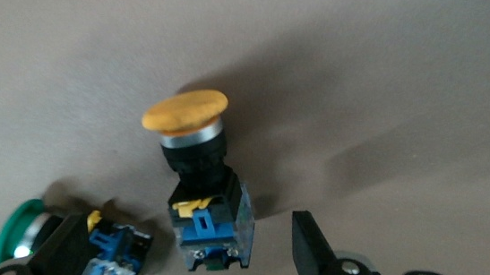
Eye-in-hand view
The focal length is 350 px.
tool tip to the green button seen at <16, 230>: 9.2 centimetres
